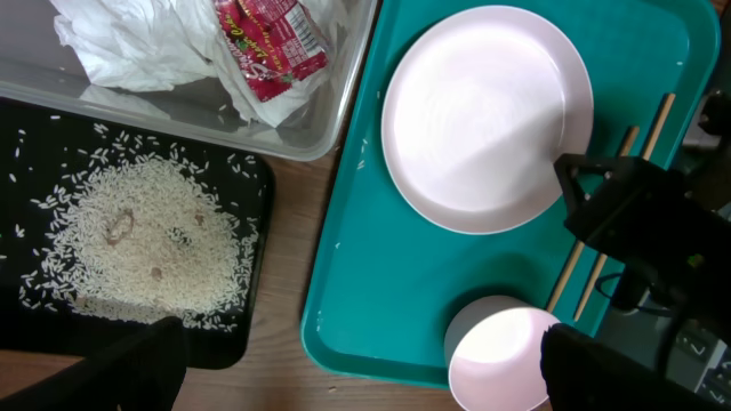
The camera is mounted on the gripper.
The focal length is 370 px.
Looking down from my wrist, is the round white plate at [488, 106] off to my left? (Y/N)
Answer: N
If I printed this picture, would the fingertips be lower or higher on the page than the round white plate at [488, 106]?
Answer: In the picture, the fingertips appear lower than the round white plate at [488, 106].
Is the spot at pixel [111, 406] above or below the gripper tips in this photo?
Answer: In the photo, the spot at pixel [111, 406] is below the gripper tips.
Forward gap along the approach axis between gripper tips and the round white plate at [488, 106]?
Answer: Something like 26.0 cm.
